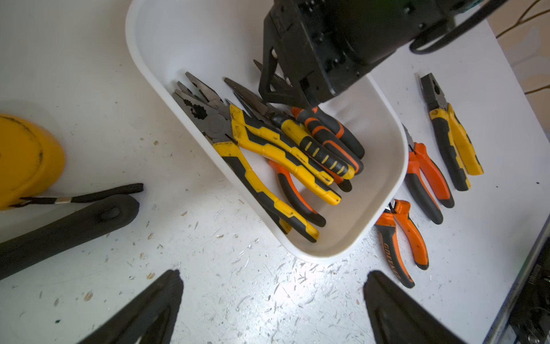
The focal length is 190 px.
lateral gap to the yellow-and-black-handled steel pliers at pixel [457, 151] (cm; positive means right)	+29.4
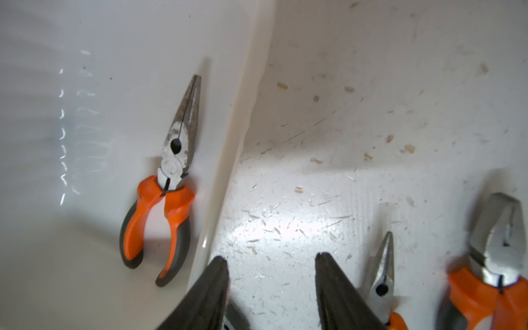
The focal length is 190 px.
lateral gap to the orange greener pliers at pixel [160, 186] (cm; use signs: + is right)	-8.0
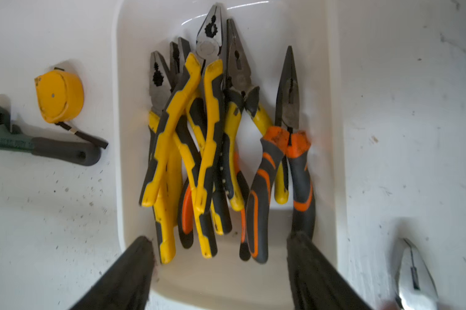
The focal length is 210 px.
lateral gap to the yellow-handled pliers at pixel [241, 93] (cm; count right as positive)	+2.2
